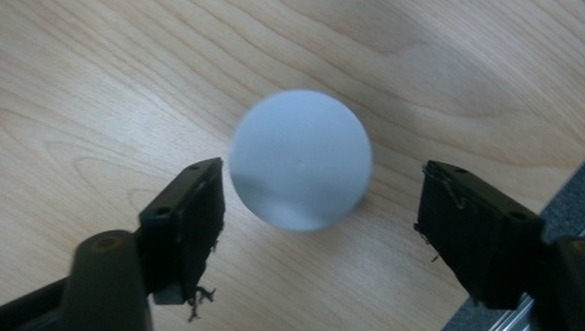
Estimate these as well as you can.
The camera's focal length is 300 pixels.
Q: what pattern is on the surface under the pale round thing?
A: wood grain lines
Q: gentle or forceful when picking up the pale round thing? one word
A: Gentle
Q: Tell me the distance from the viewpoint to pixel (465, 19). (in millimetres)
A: roughly 125 mm
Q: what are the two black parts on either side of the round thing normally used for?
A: gripping objects
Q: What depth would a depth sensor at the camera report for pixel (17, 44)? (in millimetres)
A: roughly 134 mm
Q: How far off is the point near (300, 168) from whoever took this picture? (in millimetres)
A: roughly 85 mm
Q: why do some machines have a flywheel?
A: It stores rotational energy and smooths out changes in speed.
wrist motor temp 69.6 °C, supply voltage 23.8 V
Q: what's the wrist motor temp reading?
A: 69.6 °C
